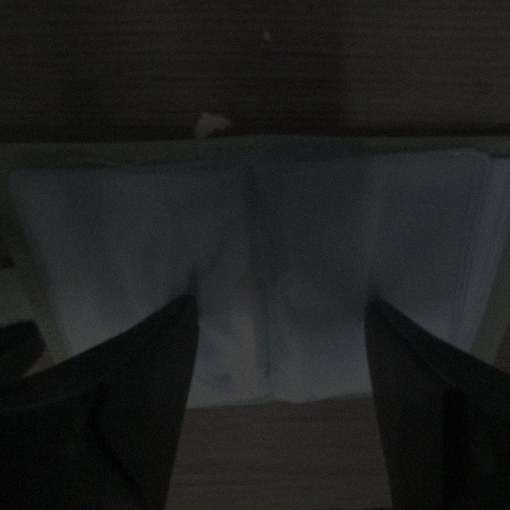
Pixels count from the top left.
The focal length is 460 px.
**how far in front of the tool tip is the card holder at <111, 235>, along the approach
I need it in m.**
Approx. 0.006 metres.

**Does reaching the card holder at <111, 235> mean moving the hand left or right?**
Left.

